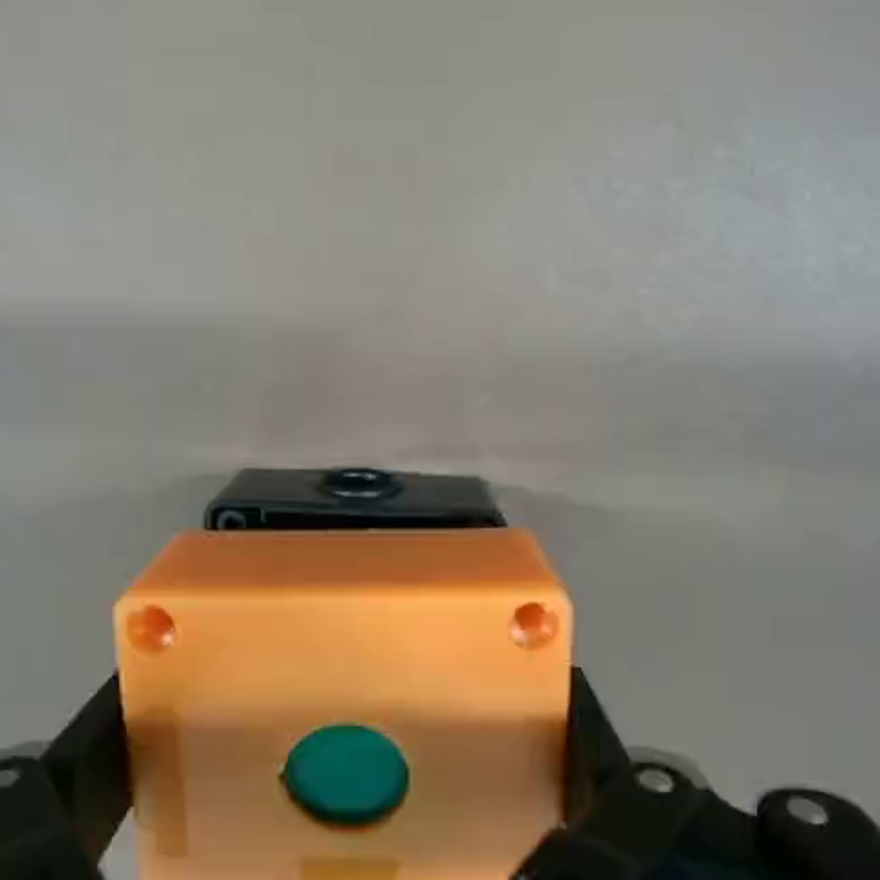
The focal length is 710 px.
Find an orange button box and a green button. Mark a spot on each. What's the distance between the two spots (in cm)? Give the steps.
Orange button box: at (345, 642), depth ≈ 11.6 cm
Green button: at (345, 776), depth ≈ 12.0 cm
Gap across the image ≈ 2.4 cm
Depth gap = 12.0 - 11.6 = 0.4 cm
Distance = sqrt(gap across the image^2 + depth gap^2) = sqrt(2.4^2 + 0.4^2) = 2.4 cm
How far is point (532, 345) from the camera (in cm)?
18.6
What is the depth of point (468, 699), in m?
0.118
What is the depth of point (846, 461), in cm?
19.3
